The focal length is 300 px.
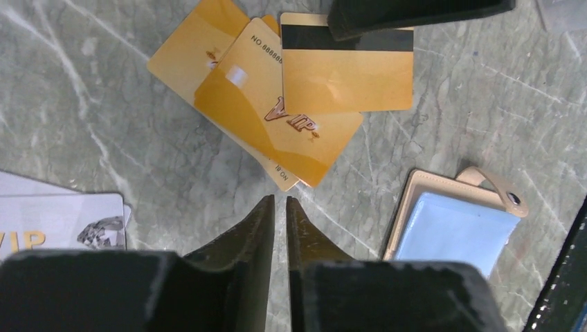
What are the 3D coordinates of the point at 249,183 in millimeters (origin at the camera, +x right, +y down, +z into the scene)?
(-25, 9, 174)

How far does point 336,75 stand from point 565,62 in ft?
0.627

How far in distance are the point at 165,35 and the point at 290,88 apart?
0.068 meters

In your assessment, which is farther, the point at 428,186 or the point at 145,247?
the point at 428,186

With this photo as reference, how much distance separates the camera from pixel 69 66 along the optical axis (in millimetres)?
138

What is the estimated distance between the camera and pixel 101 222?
0.505 feet

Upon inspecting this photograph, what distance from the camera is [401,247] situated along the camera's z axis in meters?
0.205

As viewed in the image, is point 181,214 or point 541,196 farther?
point 541,196

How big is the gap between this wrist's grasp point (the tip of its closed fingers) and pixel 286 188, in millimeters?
32

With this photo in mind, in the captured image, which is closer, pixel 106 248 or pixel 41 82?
pixel 41 82

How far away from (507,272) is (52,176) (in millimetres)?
334

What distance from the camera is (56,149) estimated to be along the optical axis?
0.143 metres

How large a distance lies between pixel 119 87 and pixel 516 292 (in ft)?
1.131

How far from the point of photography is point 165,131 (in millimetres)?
156

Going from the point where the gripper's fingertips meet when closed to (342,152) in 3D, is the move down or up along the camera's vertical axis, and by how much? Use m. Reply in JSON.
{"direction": "up", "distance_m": 0.027}

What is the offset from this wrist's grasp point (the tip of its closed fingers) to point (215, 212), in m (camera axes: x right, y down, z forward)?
(-0.038, 0.008, 0.023)

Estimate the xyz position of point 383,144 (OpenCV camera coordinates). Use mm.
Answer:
(59, -15, 195)

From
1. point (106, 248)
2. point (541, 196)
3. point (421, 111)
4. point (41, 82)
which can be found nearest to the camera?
point (41, 82)

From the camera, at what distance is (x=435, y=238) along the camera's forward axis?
0.212 metres

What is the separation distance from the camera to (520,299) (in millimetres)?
269

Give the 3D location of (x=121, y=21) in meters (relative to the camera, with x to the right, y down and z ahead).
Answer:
(-0.081, -0.070, 0.140)

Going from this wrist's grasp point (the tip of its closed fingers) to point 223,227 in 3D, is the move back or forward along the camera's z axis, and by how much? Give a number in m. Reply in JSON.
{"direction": "forward", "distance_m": 0.026}

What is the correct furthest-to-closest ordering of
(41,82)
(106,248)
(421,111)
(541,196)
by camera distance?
(541,196), (421,111), (106,248), (41,82)

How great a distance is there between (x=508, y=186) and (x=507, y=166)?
0.048 metres

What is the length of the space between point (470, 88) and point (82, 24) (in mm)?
231

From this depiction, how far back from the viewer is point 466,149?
215mm

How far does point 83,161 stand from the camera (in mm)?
147
